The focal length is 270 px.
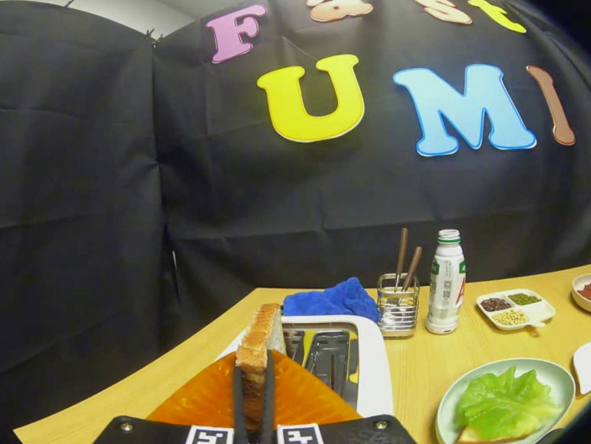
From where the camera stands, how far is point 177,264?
889 mm

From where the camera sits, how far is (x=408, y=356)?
362 mm

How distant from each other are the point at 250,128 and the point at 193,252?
49.7cm

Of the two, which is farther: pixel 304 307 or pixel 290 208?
pixel 290 208

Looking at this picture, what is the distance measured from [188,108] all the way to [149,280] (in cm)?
67.0

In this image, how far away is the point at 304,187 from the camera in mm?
712

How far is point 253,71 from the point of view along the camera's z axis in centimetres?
70.5

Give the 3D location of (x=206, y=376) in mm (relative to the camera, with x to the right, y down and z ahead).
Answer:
(-37, 79, 97)

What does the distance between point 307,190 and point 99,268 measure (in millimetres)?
628

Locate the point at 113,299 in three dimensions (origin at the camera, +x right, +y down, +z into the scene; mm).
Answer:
(-520, 255, 621)

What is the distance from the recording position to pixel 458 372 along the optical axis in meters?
0.279

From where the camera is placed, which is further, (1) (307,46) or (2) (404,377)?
(1) (307,46)

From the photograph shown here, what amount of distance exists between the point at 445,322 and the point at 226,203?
2.216 ft

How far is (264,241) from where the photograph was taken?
0.768 meters

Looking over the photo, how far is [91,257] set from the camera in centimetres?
56.8

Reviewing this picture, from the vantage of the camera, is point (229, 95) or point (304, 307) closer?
point (304, 307)

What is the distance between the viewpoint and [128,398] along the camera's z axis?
273 mm
